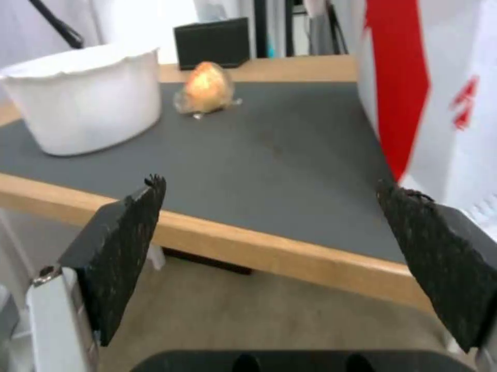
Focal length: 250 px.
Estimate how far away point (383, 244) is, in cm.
20.0
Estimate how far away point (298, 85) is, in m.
0.534
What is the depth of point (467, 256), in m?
0.075
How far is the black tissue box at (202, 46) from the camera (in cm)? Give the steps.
True size ≈ 22.1 cm
Edges: (177, 50), (248, 41)
Apparent size = sqrt((248 - 177)^2 + (50 - 41)^2) = 72 px
Depth = focal length * true size / apparent size = 250 * 22.1 / 72 = 76.7 cm
